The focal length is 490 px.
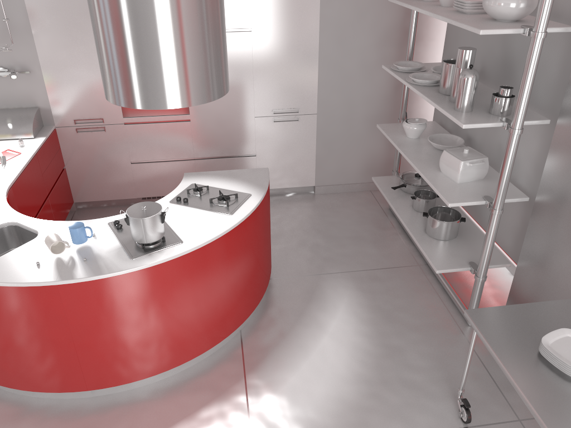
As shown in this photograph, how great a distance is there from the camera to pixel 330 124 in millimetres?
4824

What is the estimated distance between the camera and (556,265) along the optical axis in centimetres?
287

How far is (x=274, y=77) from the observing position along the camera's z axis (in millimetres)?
4517

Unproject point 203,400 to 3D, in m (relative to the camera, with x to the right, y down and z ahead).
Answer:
(-0.48, 1.10, 2.90)

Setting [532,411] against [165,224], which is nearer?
[532,411]

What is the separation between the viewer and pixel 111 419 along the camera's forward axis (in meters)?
2.78

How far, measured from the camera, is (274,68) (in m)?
4.48

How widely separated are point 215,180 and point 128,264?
105 centimetres

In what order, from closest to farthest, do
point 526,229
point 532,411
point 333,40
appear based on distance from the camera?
point 532,411 → point 526,229 → point 333,40

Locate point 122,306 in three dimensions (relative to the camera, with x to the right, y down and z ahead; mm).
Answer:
(-864, 491, 2629)

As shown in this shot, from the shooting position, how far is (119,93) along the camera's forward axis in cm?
237

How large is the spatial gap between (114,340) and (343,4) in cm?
330

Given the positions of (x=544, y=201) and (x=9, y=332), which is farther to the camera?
(x=544, y=201)

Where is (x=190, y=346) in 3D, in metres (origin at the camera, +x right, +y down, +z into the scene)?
(-0.57, 0.80, 3.00)

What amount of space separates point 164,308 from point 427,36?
3.43 meters

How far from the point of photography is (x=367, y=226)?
4.60 meters

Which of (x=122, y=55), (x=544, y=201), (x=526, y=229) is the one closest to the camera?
(x=122, y=55)

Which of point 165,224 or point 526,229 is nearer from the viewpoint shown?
point 165,224

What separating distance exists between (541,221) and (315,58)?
8.04 feet

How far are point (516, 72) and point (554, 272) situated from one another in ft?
4.30

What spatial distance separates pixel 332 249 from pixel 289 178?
1099 millimetres

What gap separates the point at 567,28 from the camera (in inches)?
103

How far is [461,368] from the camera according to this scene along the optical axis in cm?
311
